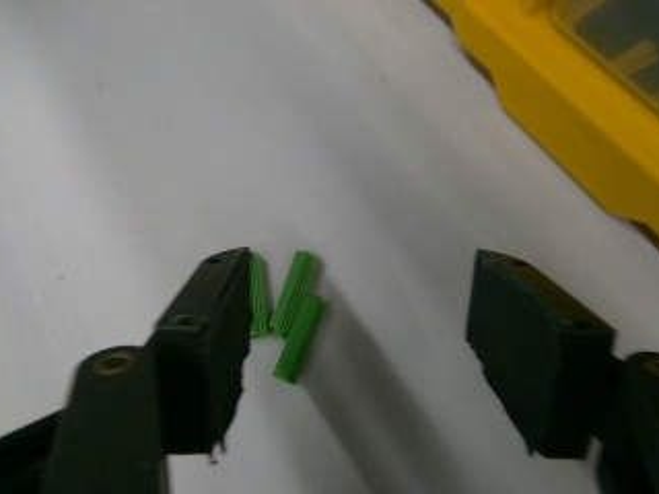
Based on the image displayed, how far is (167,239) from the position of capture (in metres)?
0.143

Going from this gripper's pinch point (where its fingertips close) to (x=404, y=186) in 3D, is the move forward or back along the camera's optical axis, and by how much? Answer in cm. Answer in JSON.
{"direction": "forward", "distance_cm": 3.1}

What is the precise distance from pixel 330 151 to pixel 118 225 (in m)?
0.074

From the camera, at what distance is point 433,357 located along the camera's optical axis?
0.126 metres

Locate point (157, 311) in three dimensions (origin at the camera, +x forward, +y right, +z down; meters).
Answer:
(0.135, -0.052, 0.020)

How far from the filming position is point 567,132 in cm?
13.2

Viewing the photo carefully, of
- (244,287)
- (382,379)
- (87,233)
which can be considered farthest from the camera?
(87,233)

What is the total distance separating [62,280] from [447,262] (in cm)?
12.1

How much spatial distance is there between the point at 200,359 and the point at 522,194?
114 mm

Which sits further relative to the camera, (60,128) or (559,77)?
(60,128)

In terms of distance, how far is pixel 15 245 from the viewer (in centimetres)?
14.6

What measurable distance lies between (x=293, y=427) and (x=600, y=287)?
0.095m

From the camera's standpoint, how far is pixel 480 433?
4.67 inches

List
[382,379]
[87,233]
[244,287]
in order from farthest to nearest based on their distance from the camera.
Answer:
[87,233] → [382,379] → [244,287]

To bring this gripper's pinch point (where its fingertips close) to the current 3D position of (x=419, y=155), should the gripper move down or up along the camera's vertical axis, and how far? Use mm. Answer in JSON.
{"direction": "up", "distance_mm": 36}

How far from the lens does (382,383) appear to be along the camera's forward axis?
12.4 centimetres

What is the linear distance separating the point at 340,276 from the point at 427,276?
1.01 inches

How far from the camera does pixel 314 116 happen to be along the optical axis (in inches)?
6.10

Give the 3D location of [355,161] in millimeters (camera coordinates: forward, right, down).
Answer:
(148, 8, -28)

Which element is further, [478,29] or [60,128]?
[60,128]

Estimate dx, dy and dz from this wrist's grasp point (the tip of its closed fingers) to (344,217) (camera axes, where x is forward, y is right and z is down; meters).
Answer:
(0.029, -0.001, -0.016)

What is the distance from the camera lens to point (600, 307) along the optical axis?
5.03 inches

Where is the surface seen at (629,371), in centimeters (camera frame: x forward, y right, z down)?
(6.6, 4.4, 1.8)

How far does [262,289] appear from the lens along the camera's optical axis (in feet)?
0.436

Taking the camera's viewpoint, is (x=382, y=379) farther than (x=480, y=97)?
No

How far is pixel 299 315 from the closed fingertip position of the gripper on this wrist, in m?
0.025

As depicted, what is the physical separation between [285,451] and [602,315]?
0.096 meters
